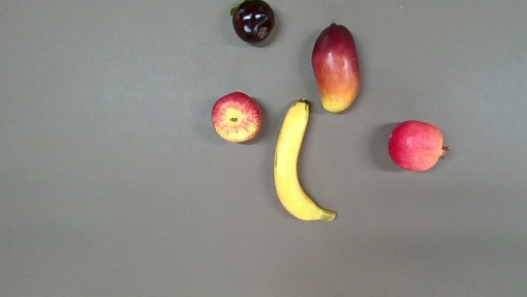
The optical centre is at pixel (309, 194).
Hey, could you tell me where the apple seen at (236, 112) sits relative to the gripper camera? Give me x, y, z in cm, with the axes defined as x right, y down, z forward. -10.4, -11.7, 56.8
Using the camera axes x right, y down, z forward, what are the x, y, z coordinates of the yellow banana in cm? -2.5, 0.5, 61.4
